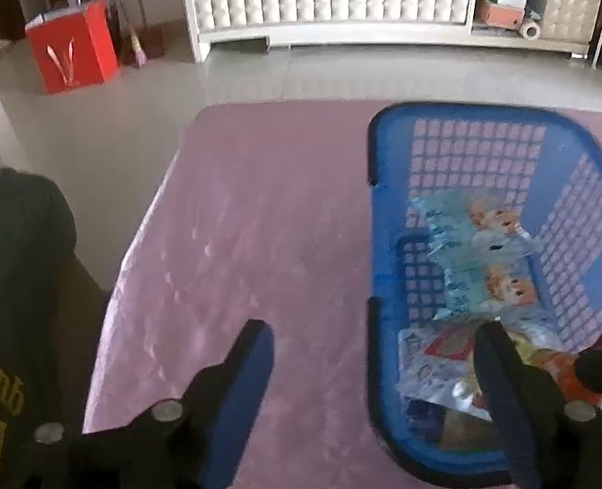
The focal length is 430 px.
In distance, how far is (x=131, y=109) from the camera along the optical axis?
142.4 centimetres

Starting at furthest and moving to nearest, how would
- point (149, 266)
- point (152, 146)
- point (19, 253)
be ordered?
point (152, 146), point (19, 253), point (149, 266)

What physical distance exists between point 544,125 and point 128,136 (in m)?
1.32

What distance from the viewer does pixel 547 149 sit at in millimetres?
294

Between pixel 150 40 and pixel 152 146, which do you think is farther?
pixel 150 40

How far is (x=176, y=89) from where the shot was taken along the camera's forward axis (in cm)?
146.9

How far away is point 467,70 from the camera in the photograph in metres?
1.38

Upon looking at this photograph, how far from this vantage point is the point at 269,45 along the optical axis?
5.038 ft

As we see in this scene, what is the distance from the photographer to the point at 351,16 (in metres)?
1.42

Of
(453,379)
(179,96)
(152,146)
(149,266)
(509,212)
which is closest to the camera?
(453,379)

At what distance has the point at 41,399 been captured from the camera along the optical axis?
0.48 meters

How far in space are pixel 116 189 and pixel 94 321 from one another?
23.50 inches

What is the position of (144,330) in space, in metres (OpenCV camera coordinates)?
(-0.134, 0.073, 0.338)

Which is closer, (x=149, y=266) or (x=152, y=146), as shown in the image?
(x=149, y=266)

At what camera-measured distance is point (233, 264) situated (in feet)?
1.22

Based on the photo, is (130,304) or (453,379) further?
(130,304)

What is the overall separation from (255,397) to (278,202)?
32.6 cm

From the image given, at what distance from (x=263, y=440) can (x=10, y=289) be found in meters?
0.41

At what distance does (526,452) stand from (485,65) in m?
1.65

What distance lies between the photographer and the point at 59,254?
58.0 cm

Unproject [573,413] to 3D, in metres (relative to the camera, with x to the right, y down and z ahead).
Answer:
(0.052, 0.035, 0.067)

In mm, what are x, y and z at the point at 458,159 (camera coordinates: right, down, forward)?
(125, -68, 318)

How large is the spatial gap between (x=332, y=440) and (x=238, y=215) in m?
0.23
